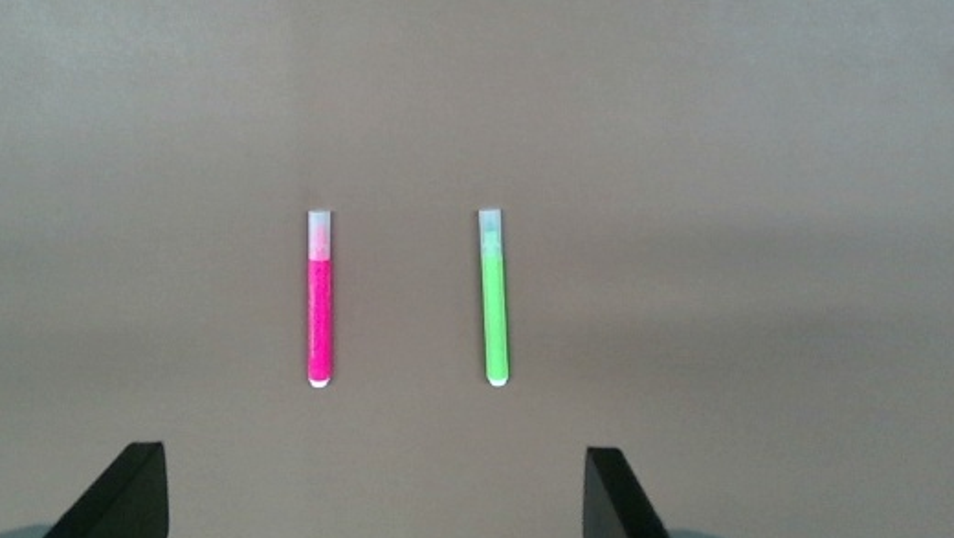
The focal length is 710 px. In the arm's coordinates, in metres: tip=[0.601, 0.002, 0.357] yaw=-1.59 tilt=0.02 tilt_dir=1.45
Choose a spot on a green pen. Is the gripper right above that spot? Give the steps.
Green pen: at (488, 217)
Where the gripper would land: (421, 232)
Error right in the image ≈ 0.049 m
Error up in the image ≈ 0.011 m
Image right, in the arm's axes = (cos(yaw), sin(yaw)) = (cos(-1.59), sin(-1.59)) = (-0.019, -1.000)
Image up, in the arm's axes = (-sin(yaw), cos(yaw)) = (1.000, -0.019)
Move = error right * image right + error up * image up = 0.049 * (-0.019, -1.000) + 0.011 * (1.000, -0.019) = (0.010, -0.049) m
New position = tip + move = (0.601, 0.002) + (0.010, -0.049) = (0.611, -0.047) m
Distance to move = sqrt(0.010^2 + (-0.049)^2) = 0.050 m
Lined up (within 0.02 m)? 0.050 >= 0.02, so no
